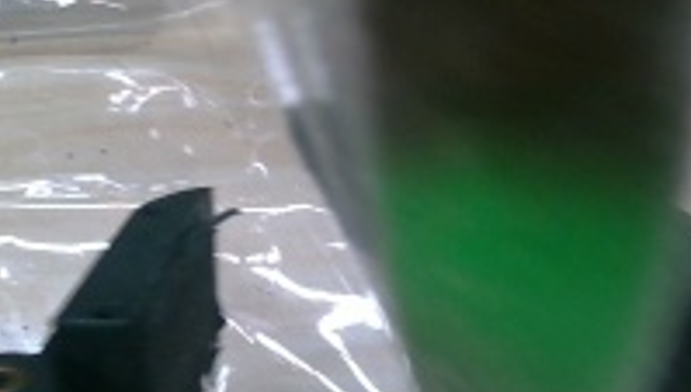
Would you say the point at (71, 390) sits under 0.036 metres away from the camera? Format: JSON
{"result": false}

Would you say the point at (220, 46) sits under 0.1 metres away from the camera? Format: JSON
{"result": false}

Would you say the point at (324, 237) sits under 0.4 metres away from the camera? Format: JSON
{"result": true}

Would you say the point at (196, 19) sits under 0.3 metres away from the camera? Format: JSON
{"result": true}

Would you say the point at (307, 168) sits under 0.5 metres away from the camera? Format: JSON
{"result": true}

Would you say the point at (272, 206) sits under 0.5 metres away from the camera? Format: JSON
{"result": true}

